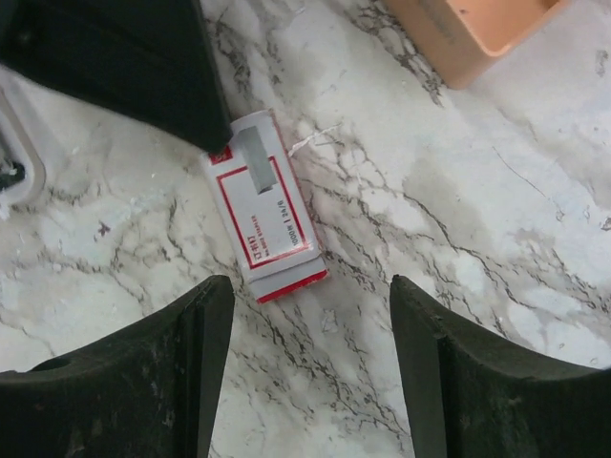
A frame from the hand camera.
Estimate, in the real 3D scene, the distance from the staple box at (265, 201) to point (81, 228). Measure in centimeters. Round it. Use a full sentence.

The staple box at (265, 201) and point (81, 228) sit about 9 cm from each other.

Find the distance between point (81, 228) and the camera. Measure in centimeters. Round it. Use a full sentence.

Along the camera's viewing axis, point (81, 228) is 20 cm out.

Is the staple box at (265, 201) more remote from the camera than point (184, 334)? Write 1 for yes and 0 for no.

1

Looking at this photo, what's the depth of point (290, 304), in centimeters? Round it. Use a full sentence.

The depth of point (290, 304) is 20 cm.

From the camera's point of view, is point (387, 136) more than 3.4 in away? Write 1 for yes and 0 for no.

1

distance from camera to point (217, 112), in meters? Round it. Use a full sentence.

Point (217, 112) appears at a camera distance of 0.16 m.

